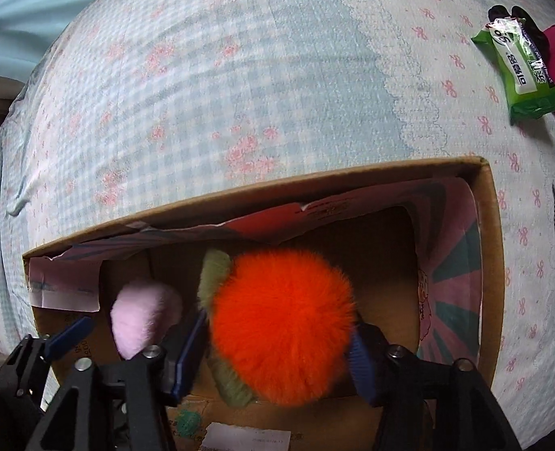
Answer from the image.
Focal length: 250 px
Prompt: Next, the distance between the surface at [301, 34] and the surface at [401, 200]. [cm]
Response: Approximately 16.7cm.

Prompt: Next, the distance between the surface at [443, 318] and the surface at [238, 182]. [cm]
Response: Approximately 16.7cm.

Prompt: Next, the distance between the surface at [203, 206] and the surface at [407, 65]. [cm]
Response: Approximately 19.1cm.

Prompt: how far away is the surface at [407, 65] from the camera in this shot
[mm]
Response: Approximately 149mm.

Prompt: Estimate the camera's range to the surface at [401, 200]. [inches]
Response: Estimated at 4.7in.

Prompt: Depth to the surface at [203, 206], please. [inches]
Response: Somewhere near 3.4in.

